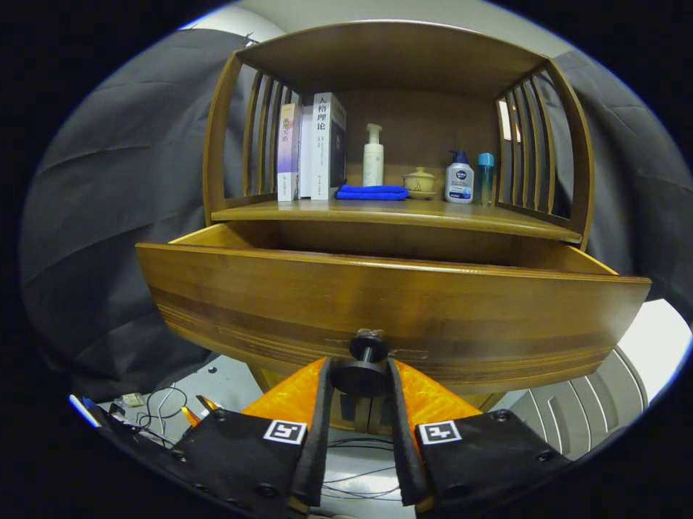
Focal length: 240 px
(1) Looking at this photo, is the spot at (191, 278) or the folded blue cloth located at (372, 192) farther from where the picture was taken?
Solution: The folded blue cloth located at (372, 192)
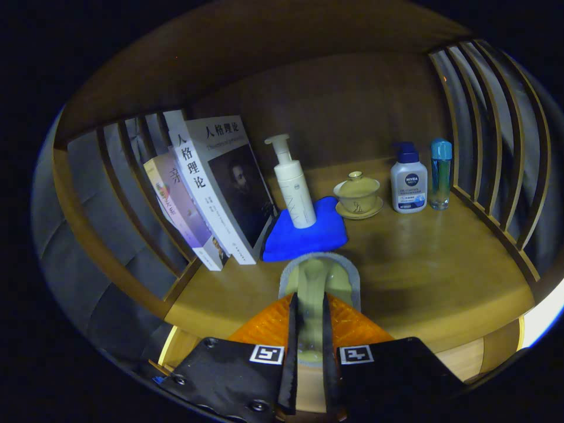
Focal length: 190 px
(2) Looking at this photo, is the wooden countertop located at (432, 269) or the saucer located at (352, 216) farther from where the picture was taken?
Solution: The saucer
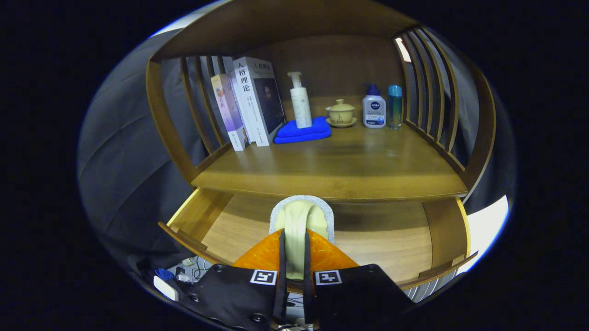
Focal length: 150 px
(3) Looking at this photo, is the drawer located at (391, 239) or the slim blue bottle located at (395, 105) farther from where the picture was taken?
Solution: The slim blue bottle
